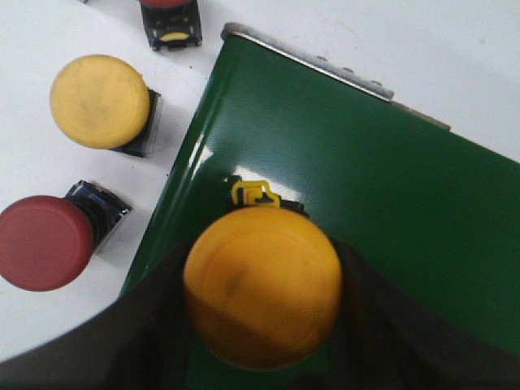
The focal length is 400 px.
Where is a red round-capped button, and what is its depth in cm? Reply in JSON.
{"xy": [45, 233], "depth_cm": 15.6}
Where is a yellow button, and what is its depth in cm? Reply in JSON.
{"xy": [100, 97], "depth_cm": 15.9}
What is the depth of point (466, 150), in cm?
18.6
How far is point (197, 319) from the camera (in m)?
0.103
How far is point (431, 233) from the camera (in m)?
0.184
